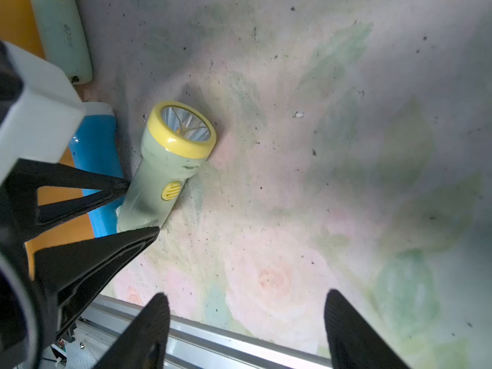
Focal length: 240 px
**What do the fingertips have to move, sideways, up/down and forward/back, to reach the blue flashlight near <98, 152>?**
left: 128 mm, up: 4 mm and forward: 130 mm

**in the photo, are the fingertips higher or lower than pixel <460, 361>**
higher

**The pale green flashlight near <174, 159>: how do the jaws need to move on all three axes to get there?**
left: 45 mm, up: 21 mm and forward: 79 mm

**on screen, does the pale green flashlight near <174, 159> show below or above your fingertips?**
above

